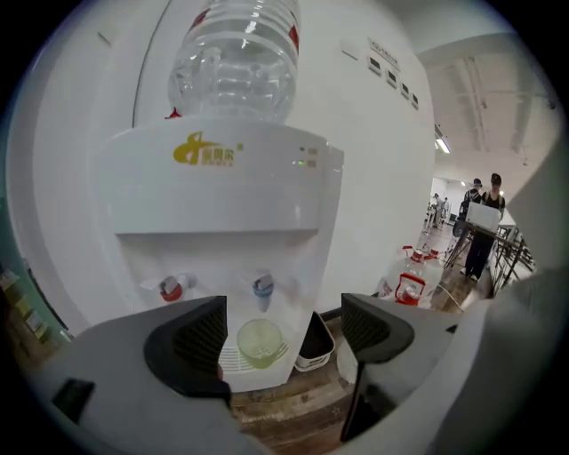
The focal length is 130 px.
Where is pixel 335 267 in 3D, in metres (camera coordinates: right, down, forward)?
(0.242, 0.191, 0.607)

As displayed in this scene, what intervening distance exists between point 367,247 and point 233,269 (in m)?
0.693

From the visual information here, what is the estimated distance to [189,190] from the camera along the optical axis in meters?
0.104

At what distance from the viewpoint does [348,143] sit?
43.6 centimetres

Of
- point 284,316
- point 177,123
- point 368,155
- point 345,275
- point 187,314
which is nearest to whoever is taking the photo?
point 187,314

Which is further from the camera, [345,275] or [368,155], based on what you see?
[345,275]

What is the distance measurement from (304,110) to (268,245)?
45.3 cm

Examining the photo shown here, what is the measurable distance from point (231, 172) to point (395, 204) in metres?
0.839

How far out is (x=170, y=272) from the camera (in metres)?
0.147

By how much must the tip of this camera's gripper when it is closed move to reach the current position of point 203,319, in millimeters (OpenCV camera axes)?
(-47, -9, -59)

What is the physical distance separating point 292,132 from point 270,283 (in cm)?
16.4

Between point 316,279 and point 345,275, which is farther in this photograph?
point 345,275

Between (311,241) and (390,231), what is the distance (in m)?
0.775

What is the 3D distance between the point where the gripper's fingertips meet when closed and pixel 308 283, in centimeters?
10.0

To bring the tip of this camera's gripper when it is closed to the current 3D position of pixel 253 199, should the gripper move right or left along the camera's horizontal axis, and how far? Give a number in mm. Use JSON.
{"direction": "left", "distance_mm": 38}

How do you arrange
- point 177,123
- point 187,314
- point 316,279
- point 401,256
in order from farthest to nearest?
point 401,256, point 316,279, point 177,123, point 187,314

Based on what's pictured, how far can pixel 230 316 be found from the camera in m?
0.202

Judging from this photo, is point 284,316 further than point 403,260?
No

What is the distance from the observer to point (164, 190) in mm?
97

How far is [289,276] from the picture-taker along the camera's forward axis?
20.5 cm

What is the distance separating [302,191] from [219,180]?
8.2 cm

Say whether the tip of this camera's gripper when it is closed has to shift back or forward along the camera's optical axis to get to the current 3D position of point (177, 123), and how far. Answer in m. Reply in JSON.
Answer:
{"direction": "back", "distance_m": 0.027}

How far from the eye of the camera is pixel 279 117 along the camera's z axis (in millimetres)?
221

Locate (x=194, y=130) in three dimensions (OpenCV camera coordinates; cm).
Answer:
(-8.0, -8.6, 9.0)

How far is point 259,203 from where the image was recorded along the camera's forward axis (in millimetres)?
127

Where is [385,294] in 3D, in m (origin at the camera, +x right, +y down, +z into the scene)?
(0.763, 0.514, 0.820)

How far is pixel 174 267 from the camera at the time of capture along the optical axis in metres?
0.149
